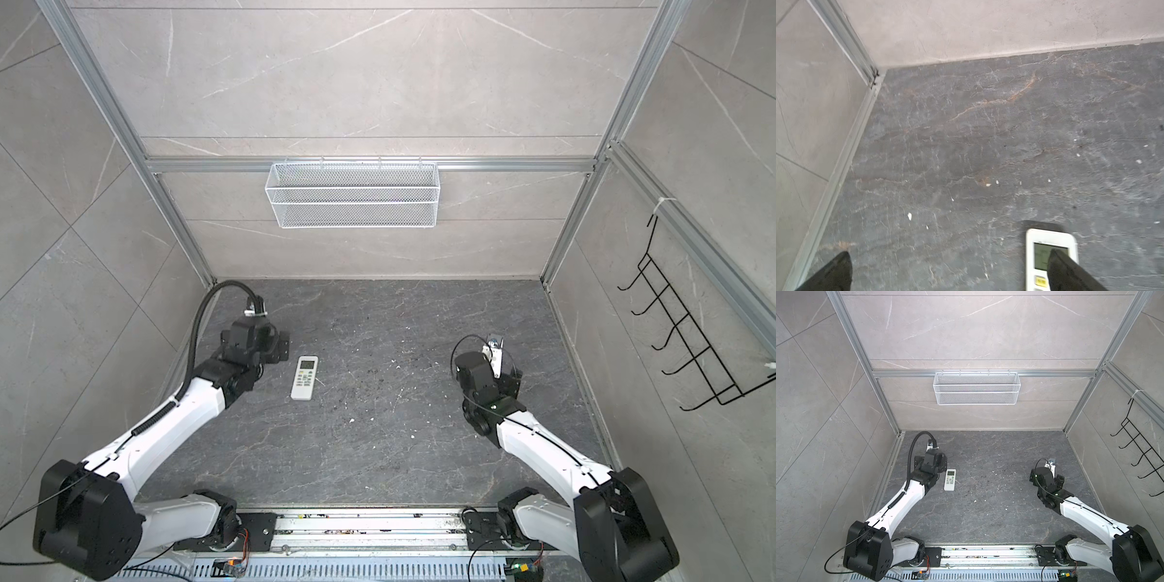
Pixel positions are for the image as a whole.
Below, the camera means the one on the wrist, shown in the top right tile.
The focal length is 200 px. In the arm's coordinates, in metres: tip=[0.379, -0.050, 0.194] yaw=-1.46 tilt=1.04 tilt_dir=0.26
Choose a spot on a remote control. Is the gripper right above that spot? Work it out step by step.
Remote control: at (1039, 274)
Where the gripper would land: (983, 275)
Error right in the image ≈ 0.067 m
Error up in the image ≈ 0.000 m
Image right, in the arm's axes = (cos(yaw), sin(yaw)) = (cos(-1.46), sin(-1.46)) = (0.111, -0.994)
Image up, in the arm's axes = (-sin(yaw), cos(yaw)) = (0.994, 0.111)
Move = error right × image right + error up × image up = 0.067 × (0.111, -0.994) + 0.000 × (0.994, 0.111) = (0.007, -0.067) m
New position = tip + move = (0.379, -0.050) + (0.007, -0.067) = (0.386, -0.117) m
Length of the move = √(0.007² + (-0.067)²) = 0.067 m
Lined up (within 0.02 m)? 0.067 ≥ 0.02, so no
